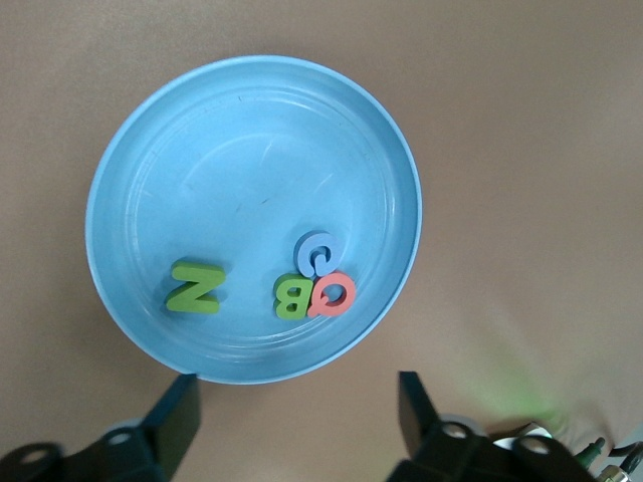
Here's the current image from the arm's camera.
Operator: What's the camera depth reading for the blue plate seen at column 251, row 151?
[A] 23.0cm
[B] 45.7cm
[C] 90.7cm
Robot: A
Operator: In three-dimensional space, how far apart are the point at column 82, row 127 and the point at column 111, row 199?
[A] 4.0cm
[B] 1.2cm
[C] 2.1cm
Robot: A
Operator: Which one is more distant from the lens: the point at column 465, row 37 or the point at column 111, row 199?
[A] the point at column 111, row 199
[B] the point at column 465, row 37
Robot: B
